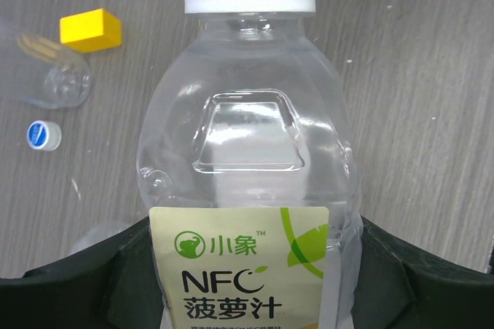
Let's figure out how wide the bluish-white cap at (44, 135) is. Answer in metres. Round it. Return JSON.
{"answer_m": 0.03}
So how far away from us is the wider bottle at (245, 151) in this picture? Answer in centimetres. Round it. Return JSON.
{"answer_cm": 9}
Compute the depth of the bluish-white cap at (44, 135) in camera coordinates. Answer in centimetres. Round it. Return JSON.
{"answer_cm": 32}
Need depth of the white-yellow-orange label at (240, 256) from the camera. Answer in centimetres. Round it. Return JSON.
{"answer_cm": 9}
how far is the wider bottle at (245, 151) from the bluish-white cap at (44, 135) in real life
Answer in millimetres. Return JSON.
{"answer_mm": 321}
